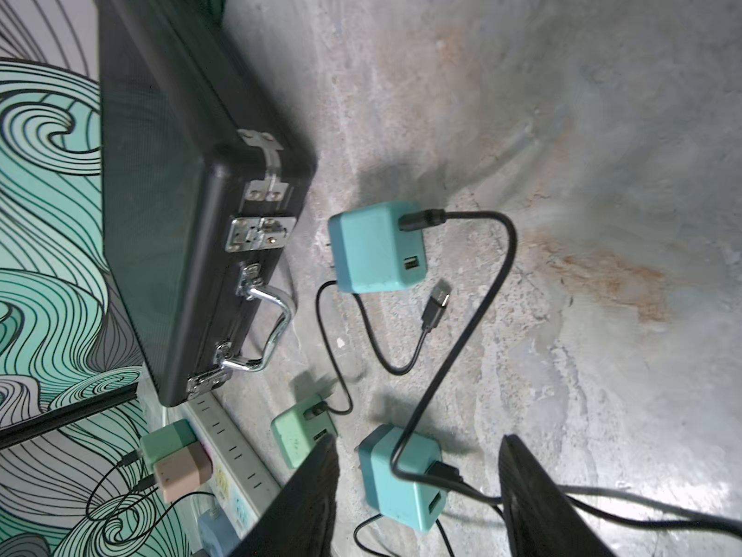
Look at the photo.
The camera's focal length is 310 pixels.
TCP to the teal charger seen at (404, 487) along tool axis ... 4.2 cm
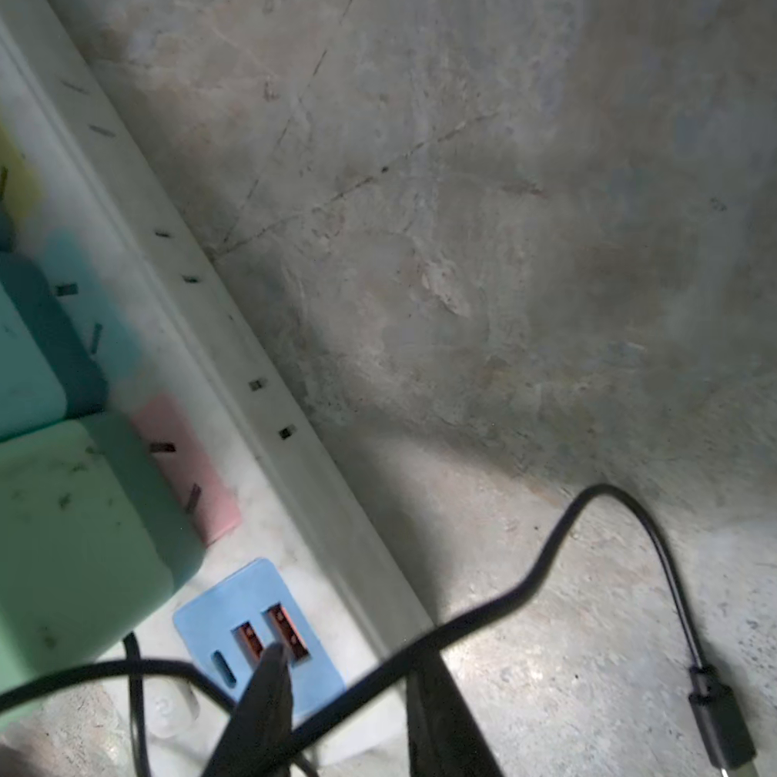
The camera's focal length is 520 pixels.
TCP to the small flat plug seen at (723, 746) along tool axis ... 0.9 cm
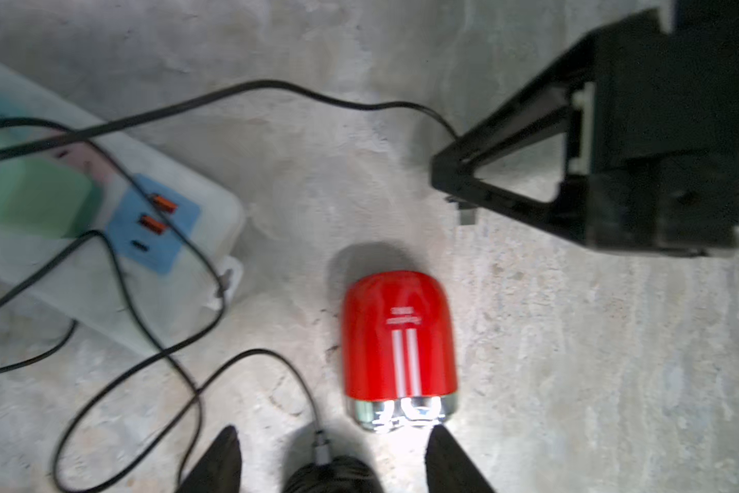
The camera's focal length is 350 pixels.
TCP to the red shaver along tool axis ... 6.0 cm
